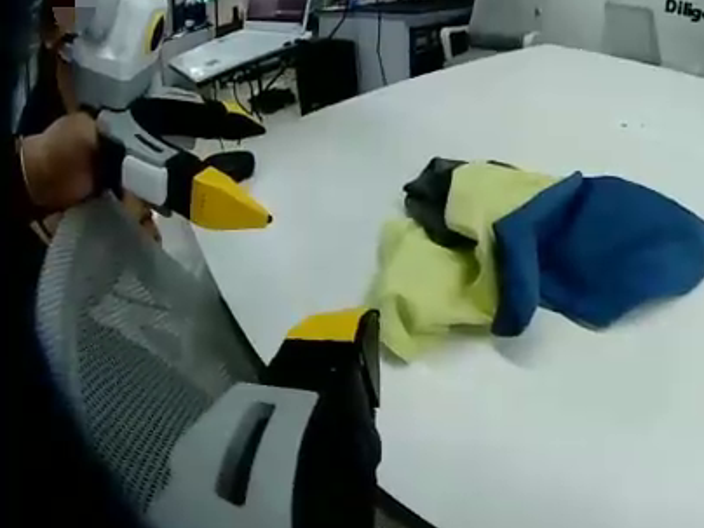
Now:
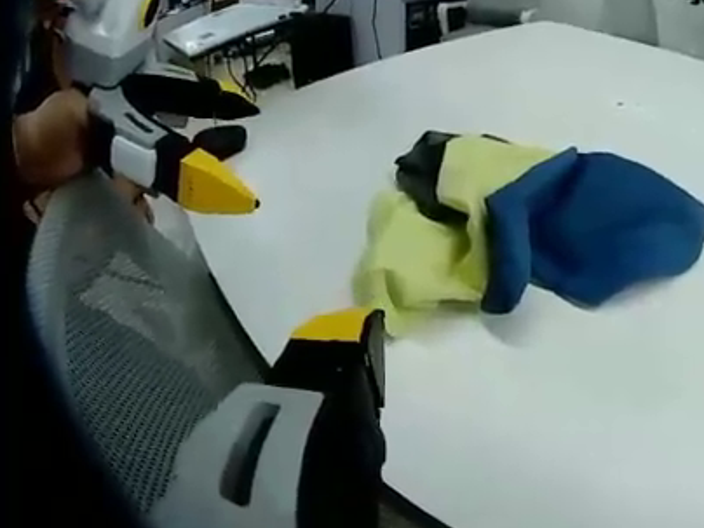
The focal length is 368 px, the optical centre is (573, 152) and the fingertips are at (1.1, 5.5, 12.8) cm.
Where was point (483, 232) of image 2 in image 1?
[492, 257]
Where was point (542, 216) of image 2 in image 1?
[550, 240]
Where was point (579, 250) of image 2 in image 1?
[587, 272]
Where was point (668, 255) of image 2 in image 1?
[674, 275]
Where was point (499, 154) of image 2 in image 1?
[505, 180]
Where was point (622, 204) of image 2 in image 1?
[629, 226]
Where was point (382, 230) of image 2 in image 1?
[392, 256]
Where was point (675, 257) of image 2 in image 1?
[681, 276]
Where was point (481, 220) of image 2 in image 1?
[490, 245]
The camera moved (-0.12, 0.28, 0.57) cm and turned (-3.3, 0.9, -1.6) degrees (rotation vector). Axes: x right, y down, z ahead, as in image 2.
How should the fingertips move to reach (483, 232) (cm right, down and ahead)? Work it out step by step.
In image 1: (492, 257)
Lens distortion: small
Without the rotation = (492, 257) rotated by (3.3, -0.9, 1.6) degrees = (485, 232)
Shift in x = 485 - 483 = 2 px, too small to triangulate
Depth ≈ 24.6 cm
Right of the camera ≈ -6.2 cm
Down from the camera ≈ 5.6 cm
From the fingertips = (right, down, depth) - fingertips = (-6.2, 5.6, 24.6) - (1.1, 5.5, 12.8) = (-7.3, 0.1, 11.8) cm
Would the fingertips close on that exact spot? no
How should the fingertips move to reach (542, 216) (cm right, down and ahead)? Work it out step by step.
In image 1: (550, 240)
Lens distortion: small
Without the rotation = (550, 240) rotated by (3.3, -0.9, 1.6) degrees = (542, 217)
Shift in y = 217 - 216 = 1 px, too small to triangulate
Depth ≈ 28.8 cm
Right of the camera = (x - centre x) × depth / focal length = (542 - 573) × 28.8 / 368 = -2.4 cm
Down from the camera = (y - centre y) × depth / focal length = (216 - 152) × 28.8 / 368 = 5.0 cm
From the fingertips = (right, down, depth) - fingertips = (-2.4, 5.0, 28.8) - (1.1, 5.5, 12.8) = (-3.5, -0.5, 16.0) cm
Would the fingertips close on that exact spot? no
